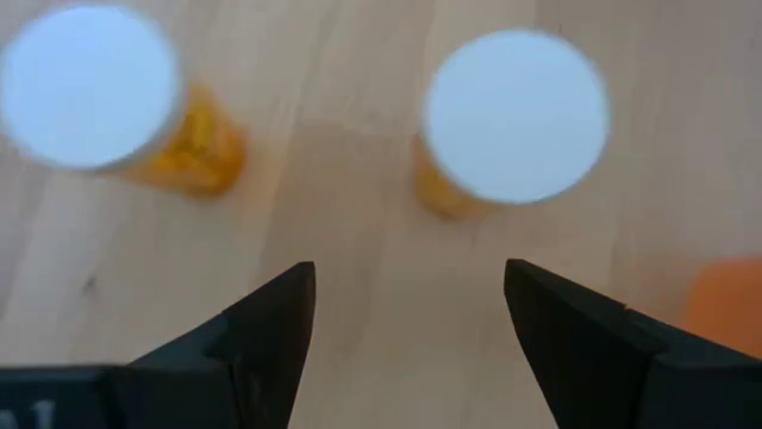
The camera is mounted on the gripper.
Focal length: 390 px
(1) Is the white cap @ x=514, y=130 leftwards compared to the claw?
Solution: No.
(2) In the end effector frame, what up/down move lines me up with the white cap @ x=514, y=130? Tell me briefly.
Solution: Just 42 mm up.
